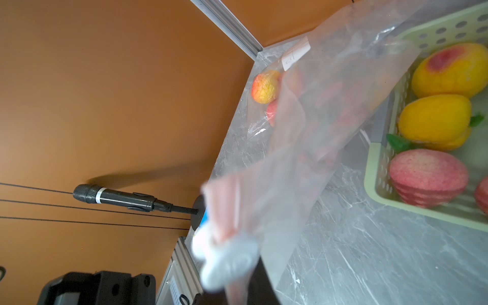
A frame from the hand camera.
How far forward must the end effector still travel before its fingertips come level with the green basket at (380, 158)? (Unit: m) 0.117m
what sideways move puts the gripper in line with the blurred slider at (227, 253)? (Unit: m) 0.006m left
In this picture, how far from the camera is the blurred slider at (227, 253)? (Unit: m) 0.077m
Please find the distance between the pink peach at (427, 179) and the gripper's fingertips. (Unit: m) 0.217m
